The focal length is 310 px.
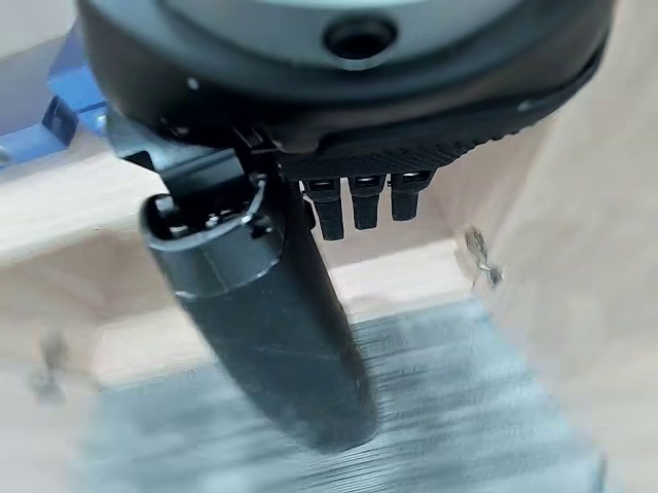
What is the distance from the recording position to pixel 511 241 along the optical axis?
1.192 feet

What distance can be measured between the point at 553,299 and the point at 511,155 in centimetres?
16.4

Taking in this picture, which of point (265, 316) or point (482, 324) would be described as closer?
point (265, 316)

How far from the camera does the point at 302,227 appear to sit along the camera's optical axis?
0.068 m

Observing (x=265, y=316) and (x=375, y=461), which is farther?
(x=375, y=461)

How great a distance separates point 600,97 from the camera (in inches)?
8.09

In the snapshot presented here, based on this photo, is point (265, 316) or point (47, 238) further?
point (47, 238)

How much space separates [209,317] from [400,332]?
0.538 meters

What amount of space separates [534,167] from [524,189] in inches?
1.08

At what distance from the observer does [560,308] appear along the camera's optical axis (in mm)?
336

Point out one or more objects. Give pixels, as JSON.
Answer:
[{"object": "blue folder", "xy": [63, 113]}]

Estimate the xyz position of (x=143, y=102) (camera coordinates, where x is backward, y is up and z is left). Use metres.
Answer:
(-0.052, 0.026, 0.031)

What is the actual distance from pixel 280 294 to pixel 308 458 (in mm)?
552

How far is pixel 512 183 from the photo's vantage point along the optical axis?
0.318 metres

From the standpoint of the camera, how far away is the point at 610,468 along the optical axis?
1.296 feet

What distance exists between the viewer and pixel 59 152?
0.344 meters

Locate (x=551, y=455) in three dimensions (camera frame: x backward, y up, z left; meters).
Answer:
(-0.439, -0.284, -0.318)

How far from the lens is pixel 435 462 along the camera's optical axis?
46.8cm
